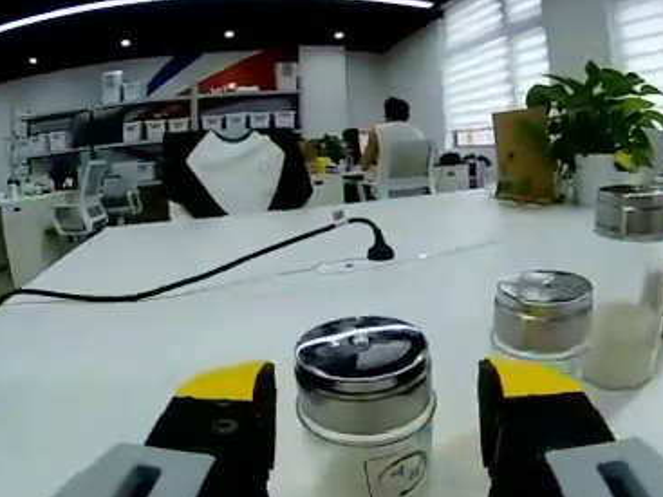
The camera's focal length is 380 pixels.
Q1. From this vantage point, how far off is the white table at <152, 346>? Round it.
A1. 30 centimetres.

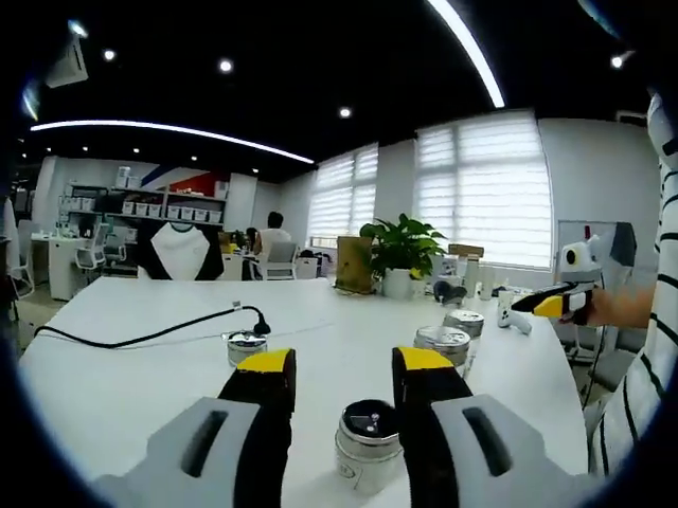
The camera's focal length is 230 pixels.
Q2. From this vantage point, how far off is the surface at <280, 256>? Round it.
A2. 253 centimetres.

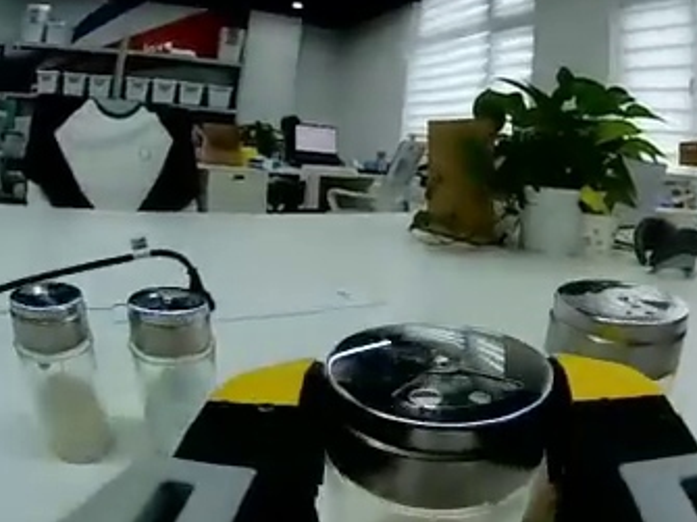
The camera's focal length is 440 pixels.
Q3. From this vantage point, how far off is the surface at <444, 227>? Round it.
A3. 90 centimetres.

